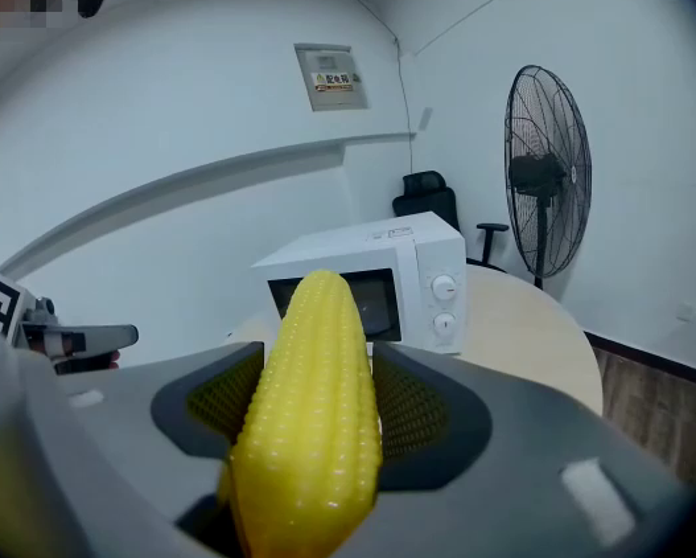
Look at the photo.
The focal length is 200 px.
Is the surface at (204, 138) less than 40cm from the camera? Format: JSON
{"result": false}
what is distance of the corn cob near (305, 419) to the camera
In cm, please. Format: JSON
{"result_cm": 6.7}
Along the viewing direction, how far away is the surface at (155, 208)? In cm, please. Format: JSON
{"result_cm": 82.1}
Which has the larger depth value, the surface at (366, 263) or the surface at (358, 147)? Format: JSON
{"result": "surface at (358, 147)"}
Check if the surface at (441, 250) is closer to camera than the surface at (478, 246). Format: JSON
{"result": true}
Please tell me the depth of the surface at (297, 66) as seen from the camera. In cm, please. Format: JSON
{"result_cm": 81.8}
